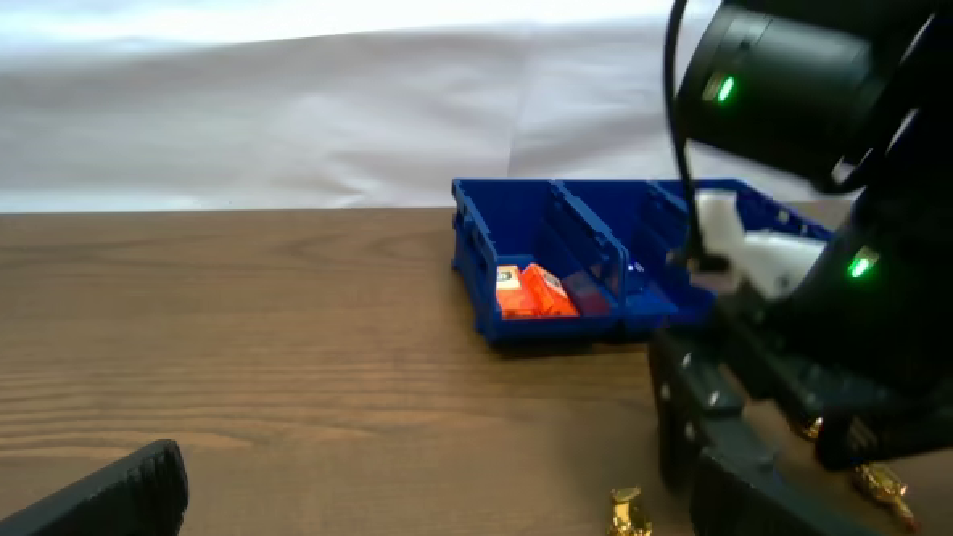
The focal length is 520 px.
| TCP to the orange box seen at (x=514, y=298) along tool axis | 29.3 cm |
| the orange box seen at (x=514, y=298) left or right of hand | Right |
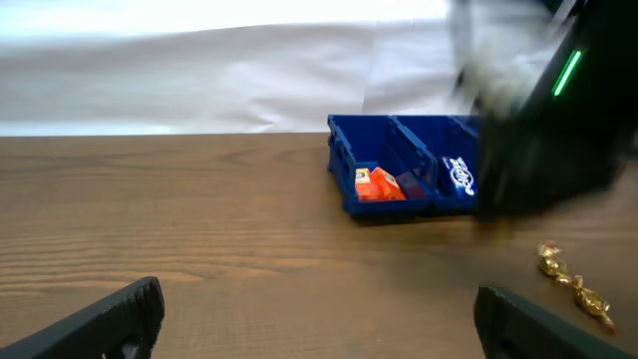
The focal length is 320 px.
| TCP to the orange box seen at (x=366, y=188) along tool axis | 29.3 cm |
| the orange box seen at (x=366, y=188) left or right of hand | Right |
